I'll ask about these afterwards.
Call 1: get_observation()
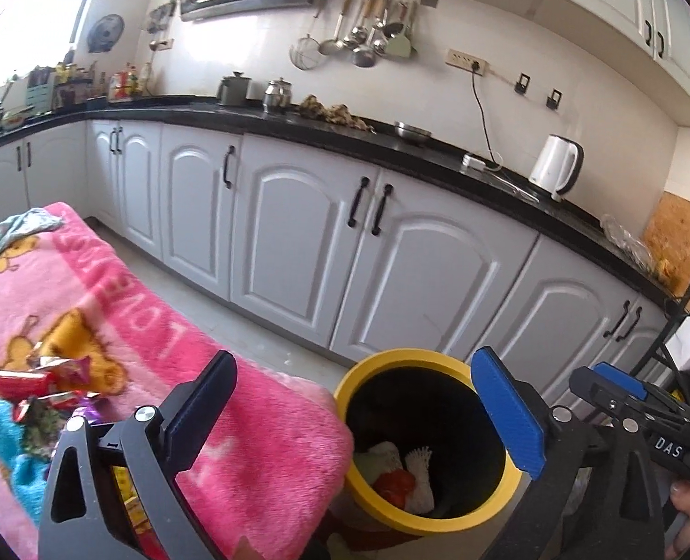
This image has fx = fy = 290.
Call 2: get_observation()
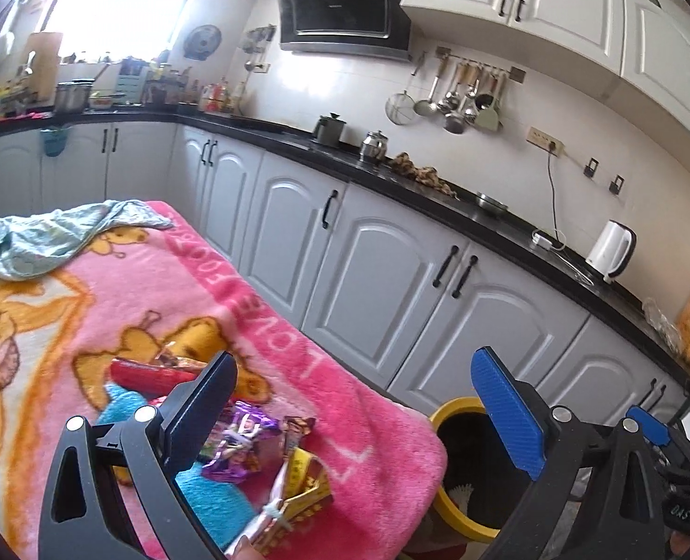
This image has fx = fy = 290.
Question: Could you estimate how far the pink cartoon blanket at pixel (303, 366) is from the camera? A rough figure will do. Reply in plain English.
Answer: Roughly 34 centimeters.

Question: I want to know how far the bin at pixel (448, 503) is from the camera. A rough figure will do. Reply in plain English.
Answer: About 26 centimeters.

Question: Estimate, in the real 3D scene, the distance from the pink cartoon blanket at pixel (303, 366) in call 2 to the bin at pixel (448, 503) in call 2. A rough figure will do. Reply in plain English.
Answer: Roughly 26 centimeters in a straight line.

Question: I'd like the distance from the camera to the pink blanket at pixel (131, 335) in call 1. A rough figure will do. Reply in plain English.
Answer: I'd say 25 centimeters.

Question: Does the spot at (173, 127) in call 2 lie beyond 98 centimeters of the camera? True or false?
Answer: True

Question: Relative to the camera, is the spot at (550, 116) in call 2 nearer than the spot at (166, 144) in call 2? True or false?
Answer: True

